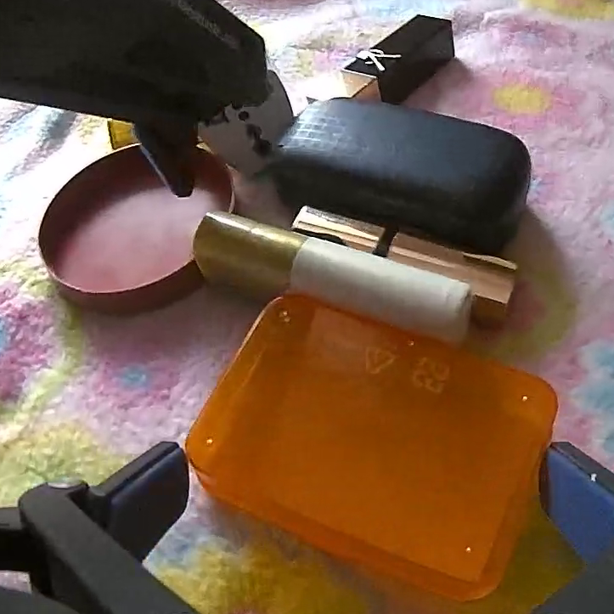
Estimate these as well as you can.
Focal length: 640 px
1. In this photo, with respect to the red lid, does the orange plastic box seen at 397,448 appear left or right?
Right.
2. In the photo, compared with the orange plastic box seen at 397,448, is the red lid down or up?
Up.
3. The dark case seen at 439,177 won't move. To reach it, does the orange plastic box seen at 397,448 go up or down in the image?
Up.
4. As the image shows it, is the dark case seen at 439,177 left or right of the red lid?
Right.
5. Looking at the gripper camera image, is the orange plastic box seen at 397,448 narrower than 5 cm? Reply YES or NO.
NO.
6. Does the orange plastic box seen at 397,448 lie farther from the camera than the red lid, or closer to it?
Closer.
